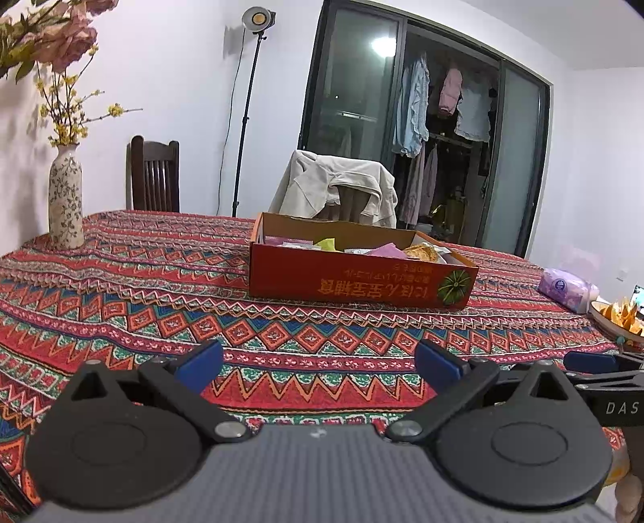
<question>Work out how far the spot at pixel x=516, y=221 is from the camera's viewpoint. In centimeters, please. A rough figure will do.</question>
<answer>It's 246 centimeters away.</answer>
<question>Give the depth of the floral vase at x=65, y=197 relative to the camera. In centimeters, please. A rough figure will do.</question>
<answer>37 centimeters.</answer>
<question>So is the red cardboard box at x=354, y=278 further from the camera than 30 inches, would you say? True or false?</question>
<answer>False.</answer>
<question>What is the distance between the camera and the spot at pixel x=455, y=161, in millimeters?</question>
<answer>It's roughly 3585 millimeters from the lens.</answer>
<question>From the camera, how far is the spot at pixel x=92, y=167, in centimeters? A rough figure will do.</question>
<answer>60 centimeters.</answer>
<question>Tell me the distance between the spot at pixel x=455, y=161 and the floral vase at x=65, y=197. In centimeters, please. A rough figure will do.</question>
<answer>It's about 415 centimeters.</answer>
